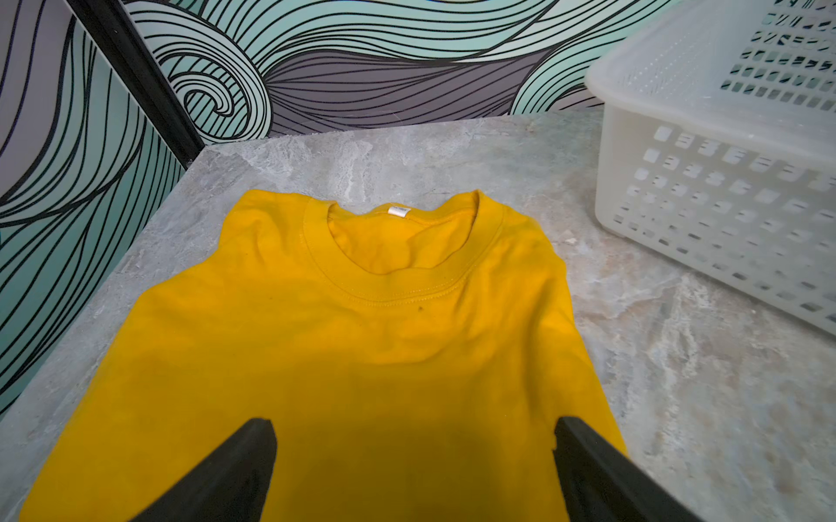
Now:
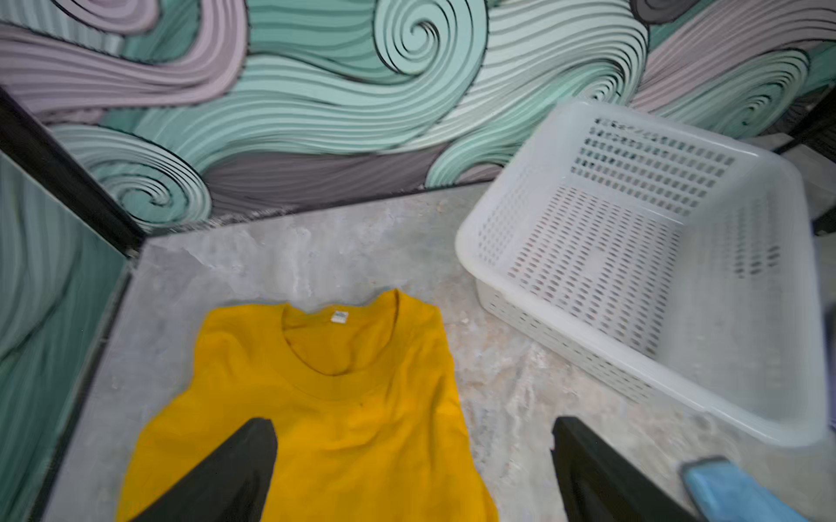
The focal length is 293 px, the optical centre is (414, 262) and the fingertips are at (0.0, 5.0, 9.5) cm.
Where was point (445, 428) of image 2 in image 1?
[555, 349]
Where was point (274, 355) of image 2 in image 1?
[313, 243]
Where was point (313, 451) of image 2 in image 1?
[349, 362]
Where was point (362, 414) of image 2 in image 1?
[422, 322]
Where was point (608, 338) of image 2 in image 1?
out of view
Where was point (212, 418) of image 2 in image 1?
[226, 298]
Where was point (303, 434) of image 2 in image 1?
[336, 336]
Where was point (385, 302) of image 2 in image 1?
[460, 203]
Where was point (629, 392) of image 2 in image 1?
out of view
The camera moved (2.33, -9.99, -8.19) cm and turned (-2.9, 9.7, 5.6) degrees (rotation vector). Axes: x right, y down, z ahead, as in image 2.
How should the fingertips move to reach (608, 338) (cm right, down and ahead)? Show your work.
Match in image 1: out of view, so can't triangulate
Estimated depth ≈ 21.3 cm
Right of the camera ≈ 14.2 cm
Down from the camera ≈ 5.2 cm
From the fingertips = (right, down, depth) - fingertips = (14.2, 5.2, 21.3) - (0.0, 5.0, 9.5) = (14.2, 0.2, 11.8) cm
If I closed now, would that point be between the fingertips? no
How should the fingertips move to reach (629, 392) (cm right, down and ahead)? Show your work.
Match in image 1: out of view, so can't triangulate
Estimated depth ≈ 26.6 cm
Right of the camera ≈ 19.7 cm
Down from the camera ≈ 11.1 cm
From the fingertips = (right, down, depth) - fingertips = (19.7, 11.1, 26.6) - (0.0, 5.0, 9.5) = (19.7, 6.1, 17.1) cm
If I closed now, would that point be between the fingertips? no
